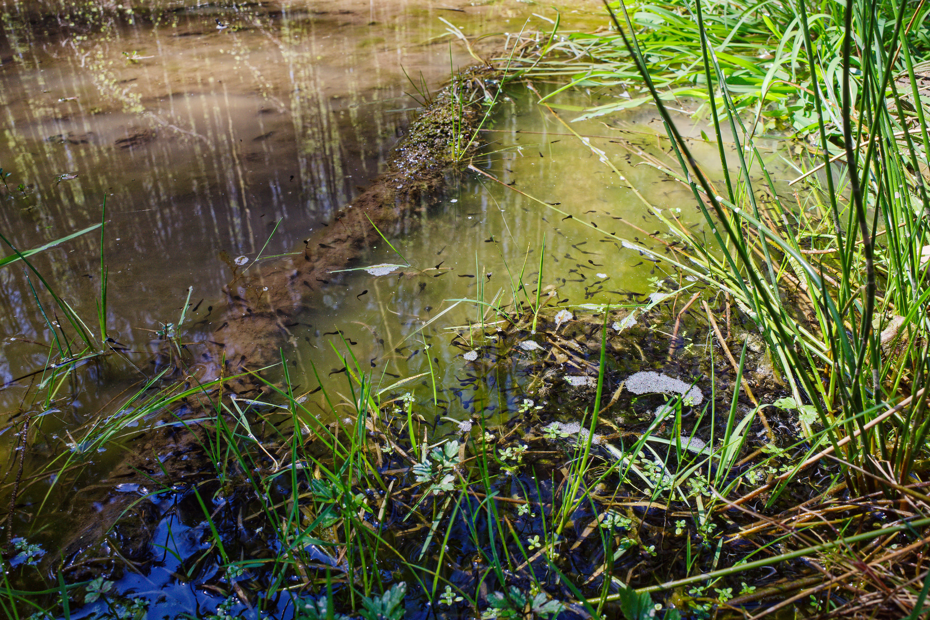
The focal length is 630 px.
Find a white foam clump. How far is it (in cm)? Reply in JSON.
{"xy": [662, 386], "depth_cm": 96.9}
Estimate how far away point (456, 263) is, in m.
1.25
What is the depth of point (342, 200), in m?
1.43
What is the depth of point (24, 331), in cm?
105.8
